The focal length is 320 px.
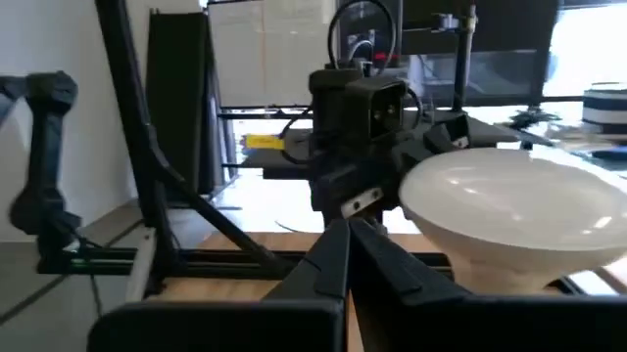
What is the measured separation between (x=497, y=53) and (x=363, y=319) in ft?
11.392

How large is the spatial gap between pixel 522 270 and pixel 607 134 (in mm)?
2148

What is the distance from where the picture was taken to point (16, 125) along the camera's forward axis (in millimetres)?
2014

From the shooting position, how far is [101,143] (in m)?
2.666

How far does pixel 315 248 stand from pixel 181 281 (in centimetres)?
61.5

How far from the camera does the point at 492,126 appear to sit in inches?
37.80

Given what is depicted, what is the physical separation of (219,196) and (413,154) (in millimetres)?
3067

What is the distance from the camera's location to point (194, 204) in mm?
568

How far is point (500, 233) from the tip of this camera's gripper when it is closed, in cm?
6.7

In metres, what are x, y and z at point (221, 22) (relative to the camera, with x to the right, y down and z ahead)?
(-0.824, -1.315, 2.668)

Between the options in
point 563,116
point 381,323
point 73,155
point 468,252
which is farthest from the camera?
point 73,155

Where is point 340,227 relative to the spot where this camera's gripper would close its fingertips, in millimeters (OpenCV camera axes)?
(-4, -3, -12)

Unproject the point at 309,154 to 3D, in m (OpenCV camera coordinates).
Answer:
(-0.010, -0.024, 0.328)

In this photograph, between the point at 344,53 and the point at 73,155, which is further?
the point at 73,155

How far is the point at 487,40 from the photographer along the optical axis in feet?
9.460

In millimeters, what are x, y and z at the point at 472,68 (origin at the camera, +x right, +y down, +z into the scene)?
(1454, -1025, 2983)

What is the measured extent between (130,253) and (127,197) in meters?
2.715

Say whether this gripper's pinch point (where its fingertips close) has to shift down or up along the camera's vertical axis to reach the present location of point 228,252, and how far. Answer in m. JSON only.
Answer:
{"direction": "down", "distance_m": 0.138}

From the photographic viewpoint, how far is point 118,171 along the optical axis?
2856 millimetres

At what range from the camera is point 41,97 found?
0.604 metres

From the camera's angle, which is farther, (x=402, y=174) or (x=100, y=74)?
(x=100, y=74)

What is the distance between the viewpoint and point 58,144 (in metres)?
0.644

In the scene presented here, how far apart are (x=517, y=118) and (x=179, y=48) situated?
2.697m

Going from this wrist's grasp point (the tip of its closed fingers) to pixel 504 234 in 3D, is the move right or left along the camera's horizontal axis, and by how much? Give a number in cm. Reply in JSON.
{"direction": "right", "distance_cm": 6.4}

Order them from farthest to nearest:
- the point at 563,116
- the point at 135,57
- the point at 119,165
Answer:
the point at 119,165, the point at 563,116, the point at 135,57

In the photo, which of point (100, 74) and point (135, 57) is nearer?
point (135, 57)

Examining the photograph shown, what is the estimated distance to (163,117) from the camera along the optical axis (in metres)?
2.735
